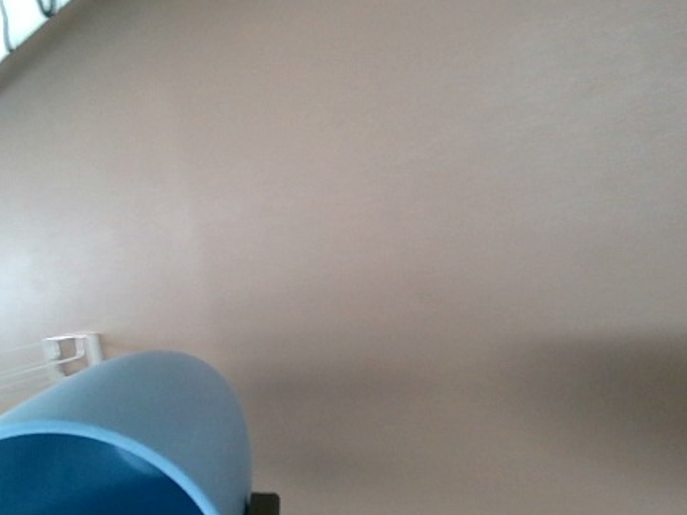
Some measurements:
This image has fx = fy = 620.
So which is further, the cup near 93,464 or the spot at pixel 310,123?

The spot at pixel 310,123

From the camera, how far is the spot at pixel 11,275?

Approx. 37.3 inches

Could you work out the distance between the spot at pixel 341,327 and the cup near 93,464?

Approx. 13.4 inches

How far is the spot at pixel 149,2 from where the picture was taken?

Approx. 25.1 inches

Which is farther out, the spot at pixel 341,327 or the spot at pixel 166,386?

The spot at pixel 341,327

